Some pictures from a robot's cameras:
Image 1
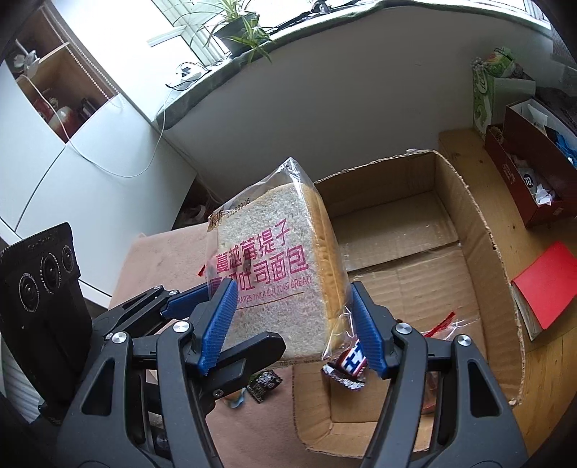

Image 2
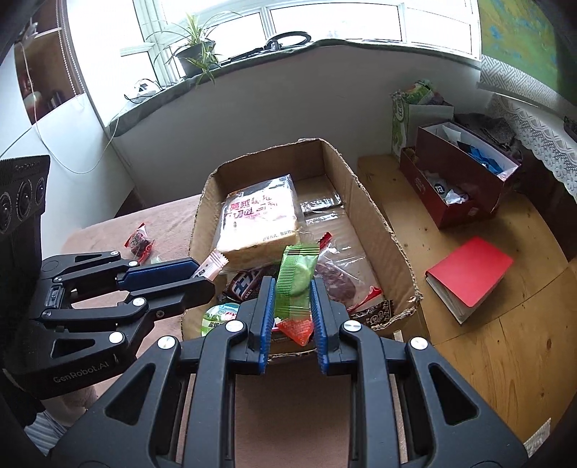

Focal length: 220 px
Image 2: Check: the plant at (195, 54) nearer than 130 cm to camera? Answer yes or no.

Yes

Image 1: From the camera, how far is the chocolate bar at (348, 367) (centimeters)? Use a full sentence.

The camera sees the chocolate bar at (348, 367) at a depth of 15.6 cm.

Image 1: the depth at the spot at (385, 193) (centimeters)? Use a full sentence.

The spot at (385, 193) sits 24.3 cm from the camera.

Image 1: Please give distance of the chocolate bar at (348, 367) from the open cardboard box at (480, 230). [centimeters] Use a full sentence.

The real-world distance between the chocolate bar at (348, 367) and the open cardboard box at (480, 230) is approximately 16.2 cm.

